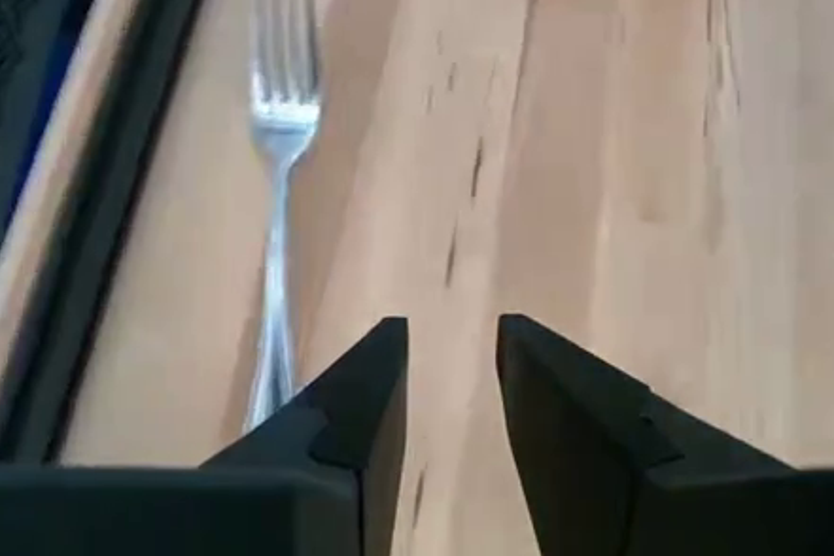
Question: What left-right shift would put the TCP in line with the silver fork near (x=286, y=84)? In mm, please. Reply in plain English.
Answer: The lateral move that lines the hand up with the silver fork near (x=286, y=84) is 59 mm left.

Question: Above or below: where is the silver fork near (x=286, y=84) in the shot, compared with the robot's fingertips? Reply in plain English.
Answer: The silver fork near (x=286, y=84) appears above the robot's fingertips in the shot.

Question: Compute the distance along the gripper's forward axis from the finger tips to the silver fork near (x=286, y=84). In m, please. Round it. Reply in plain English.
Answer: The remaining forward travel before the fingers are even with the silver fork near (x=286, y=84) is 0.17 m.

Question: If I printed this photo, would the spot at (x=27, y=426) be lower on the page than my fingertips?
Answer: Yes.

